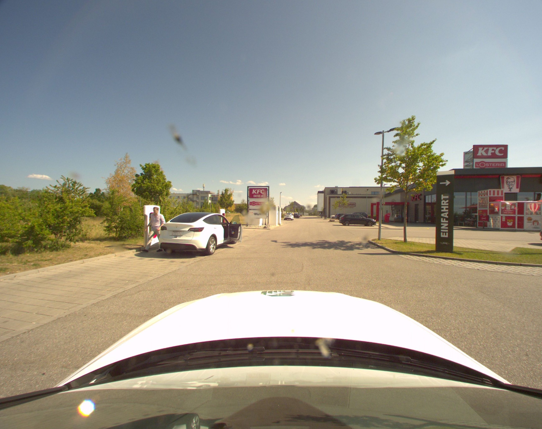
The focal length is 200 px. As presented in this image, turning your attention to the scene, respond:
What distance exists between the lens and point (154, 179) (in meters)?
16.2

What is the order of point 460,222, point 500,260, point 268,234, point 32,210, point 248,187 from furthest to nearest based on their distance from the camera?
point 460,222, point 248,187, point 268,234, point 32,210, point 500,260

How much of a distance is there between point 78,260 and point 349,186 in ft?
209

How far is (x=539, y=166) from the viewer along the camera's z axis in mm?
22076

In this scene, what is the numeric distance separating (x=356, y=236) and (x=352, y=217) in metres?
11.0

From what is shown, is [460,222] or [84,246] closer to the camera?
[84,246]

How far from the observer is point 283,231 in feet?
56.9

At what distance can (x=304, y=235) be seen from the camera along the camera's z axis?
1419 centimetres

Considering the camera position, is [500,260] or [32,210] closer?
[500,260]

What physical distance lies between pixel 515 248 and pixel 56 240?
1789 cm

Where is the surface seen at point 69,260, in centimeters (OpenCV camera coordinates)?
(-619, 140, 612)

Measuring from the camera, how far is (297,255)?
24.5 feet

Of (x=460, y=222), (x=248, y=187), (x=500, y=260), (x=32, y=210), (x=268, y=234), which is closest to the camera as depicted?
(x=500, y=260)

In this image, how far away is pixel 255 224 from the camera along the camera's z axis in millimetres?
23498

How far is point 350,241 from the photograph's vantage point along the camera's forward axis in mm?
10816

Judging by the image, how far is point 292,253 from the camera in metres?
7.87

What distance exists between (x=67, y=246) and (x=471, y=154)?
268 feet

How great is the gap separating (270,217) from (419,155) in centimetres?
1737

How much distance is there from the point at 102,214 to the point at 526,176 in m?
39.7

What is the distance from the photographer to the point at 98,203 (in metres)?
30.9

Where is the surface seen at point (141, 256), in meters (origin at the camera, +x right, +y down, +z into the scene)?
(-4.80, 1.52, 7.27)

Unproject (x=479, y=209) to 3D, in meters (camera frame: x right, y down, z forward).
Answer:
(20.65, -0.33, 20.47)

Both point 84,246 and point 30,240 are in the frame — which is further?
point 84,246
